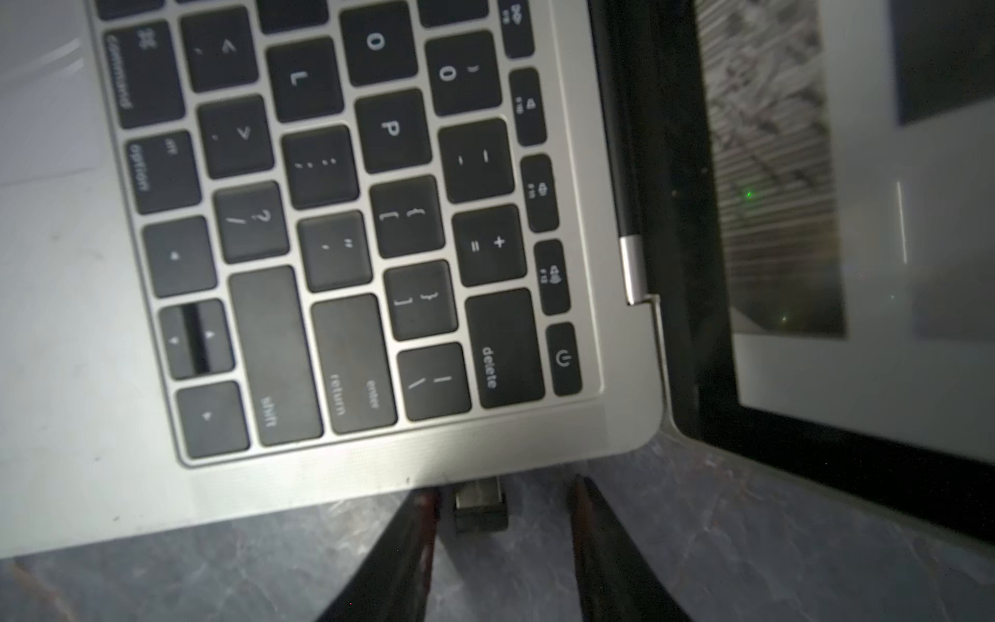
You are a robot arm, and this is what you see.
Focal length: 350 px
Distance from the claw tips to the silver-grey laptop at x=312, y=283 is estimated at 72mm.
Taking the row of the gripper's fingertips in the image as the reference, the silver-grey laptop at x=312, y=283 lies above it.
